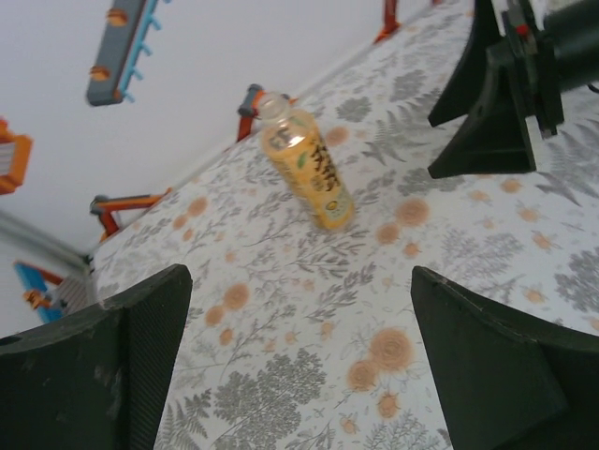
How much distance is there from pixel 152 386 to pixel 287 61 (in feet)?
2.118

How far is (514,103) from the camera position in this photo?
24.3 centimetres

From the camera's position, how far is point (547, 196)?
0.410m

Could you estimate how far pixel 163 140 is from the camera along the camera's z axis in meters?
0.655

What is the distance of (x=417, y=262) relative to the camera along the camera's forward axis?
1.416 feet

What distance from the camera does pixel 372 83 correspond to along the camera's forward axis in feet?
2.027

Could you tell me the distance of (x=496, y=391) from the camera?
8.7 centimetres

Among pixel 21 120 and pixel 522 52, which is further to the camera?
pixel 21 120

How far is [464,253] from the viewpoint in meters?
0.415

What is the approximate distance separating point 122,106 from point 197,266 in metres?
0.286

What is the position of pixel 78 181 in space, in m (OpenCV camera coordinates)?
(-0.382, -0.078, 0.637)

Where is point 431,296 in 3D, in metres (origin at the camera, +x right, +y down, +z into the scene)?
(0.046, 0.024, 0.124)

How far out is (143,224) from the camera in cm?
67.6

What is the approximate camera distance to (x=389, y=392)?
375 mm

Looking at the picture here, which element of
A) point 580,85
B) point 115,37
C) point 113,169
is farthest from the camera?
point 113,169

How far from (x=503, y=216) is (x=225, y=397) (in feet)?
1.286

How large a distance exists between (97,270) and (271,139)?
47.6cm

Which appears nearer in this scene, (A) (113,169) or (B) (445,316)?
(B) (445,316)

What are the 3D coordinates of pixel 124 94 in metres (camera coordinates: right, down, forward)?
(-0.271, -0.208, 0.577)

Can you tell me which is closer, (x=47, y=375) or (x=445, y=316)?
(x=47, y=375)

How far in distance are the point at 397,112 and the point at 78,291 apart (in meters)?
0.660

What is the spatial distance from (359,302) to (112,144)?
487mm

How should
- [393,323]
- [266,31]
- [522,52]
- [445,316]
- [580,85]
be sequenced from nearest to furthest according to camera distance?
[445,316]
[522,52]
[580,85]
[393,323]
[266,31]
